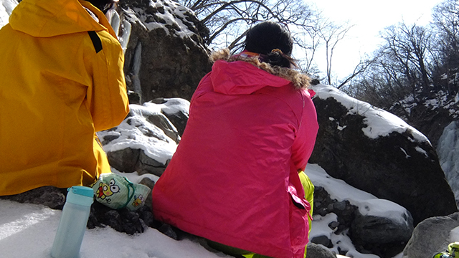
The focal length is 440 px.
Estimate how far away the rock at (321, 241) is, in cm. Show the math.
Edges: (310, 238), (333, 246)
Real size ≈ 40.9 cm
Size in pixels = √((333 − 310)² + (246 − 238)²) = 24 px
Depth = focal length × real size / size in pixels = 440 × 40.9 / 24 = 749.8 cm
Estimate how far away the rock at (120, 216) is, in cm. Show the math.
Edges: (89, 216), (153, 222)
Real size ≈ 27.4 cm
Size in pixels = √((153 − 89)² + (222 − 216)²) = 64 px
Depth = focal length × real size / size in pixels = 440 × 27.4 / 64 = 188.4 cm
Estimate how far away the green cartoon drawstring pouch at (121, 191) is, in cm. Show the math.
Edges: (93, 183), (144, 205)
Real size ≈ 24.7 cm
Size in pixels = √((144 − 93)² + (205 − 183)²) = 56 px
Depth = focal length × real size / size in pixels = 440 × 24.7 / 56 = 194.1 cm
